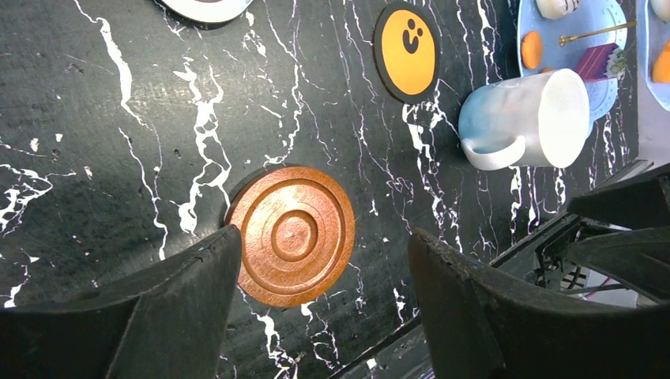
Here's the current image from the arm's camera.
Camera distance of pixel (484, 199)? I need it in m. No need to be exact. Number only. 0.40
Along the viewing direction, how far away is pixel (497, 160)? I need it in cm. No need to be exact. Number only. 29
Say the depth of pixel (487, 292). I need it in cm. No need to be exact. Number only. 8
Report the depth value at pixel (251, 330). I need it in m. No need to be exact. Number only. 0.27
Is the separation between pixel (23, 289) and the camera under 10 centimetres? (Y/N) N.
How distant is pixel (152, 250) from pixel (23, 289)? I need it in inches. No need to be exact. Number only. 3
